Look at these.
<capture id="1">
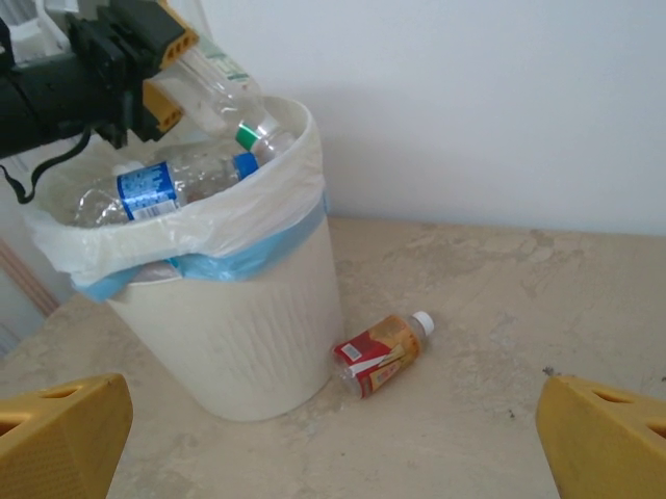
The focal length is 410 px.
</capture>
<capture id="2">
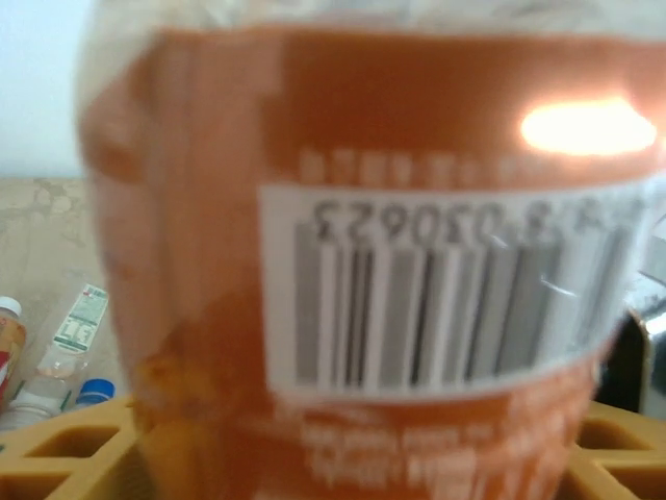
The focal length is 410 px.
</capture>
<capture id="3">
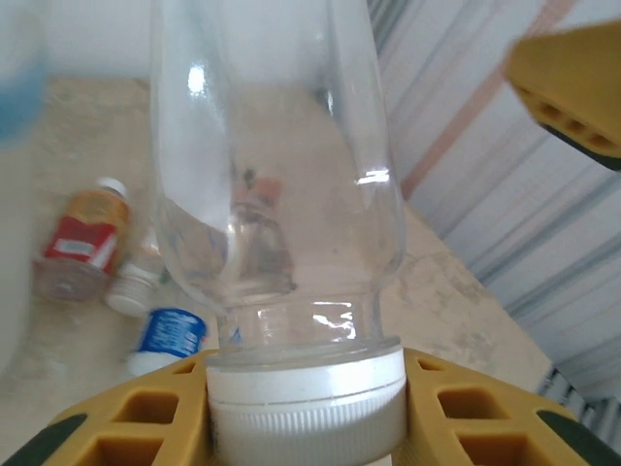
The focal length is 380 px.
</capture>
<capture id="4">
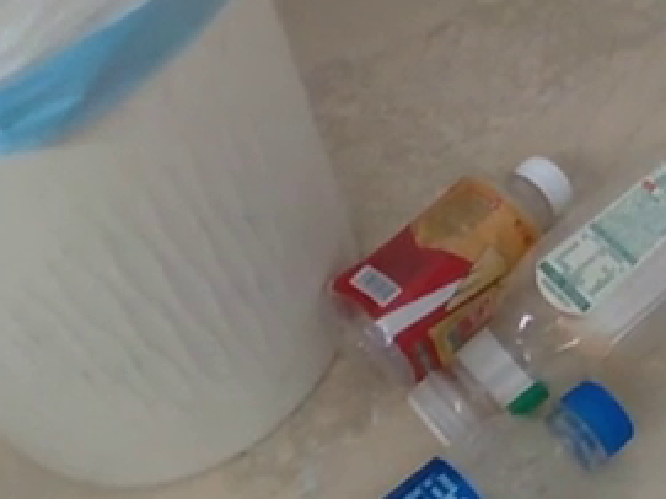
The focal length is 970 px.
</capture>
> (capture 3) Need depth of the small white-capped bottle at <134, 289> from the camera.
Looking through the camera, the small white-capped bottle at <134, 289> is about 13.2 inches away.
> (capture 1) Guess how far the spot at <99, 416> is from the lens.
The scene depth at the spot at <99, 416> is 3.3 inches.
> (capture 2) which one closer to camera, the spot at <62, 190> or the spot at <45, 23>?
Depth-wise, of the spot at <62, 190> and the spot at <45, 23>, the nearer is the spot at <45, 23>.
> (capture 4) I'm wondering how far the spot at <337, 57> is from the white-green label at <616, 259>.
The white-green label at <616, 259> and the spot at <337, 57> are 11.3 inches apart.
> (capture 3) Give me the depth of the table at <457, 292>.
The table at <457, 292> lies at roughly 22.9 inches from the camera.
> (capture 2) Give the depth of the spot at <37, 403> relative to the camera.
The image puts the spot at <37, 403> at a depth of 13.8 inches.
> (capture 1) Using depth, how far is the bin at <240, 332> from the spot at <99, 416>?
The distance separating the bin at <240, 332> and the spot at <99, 416> is roughly 11.5 inches.
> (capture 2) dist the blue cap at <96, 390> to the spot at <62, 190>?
The distance separating the blue cap at <96, 390> and the spot at <62, 190> is roughly 14.3 inches.
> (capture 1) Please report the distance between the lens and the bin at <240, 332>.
In camera coordinates, the bin at <240, 332> has a depth of 14.6 inches.
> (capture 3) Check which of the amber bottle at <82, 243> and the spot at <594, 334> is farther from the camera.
From the camera's viewpoint, the farther of the amber bottle at <82, 243> and the spot at <594, 334> is the spot at <594, 334>.
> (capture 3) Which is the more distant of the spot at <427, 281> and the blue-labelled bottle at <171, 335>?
Between the blue-labelled bottle at <171, 335> and the spot at <427, 281>, the one that lies farther from the camera is the spot at <427, 281>.
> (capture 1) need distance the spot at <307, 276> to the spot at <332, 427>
The distance separating the spot at <307, 276> and the spot at <332, 427> is roughly 7.2 inches.
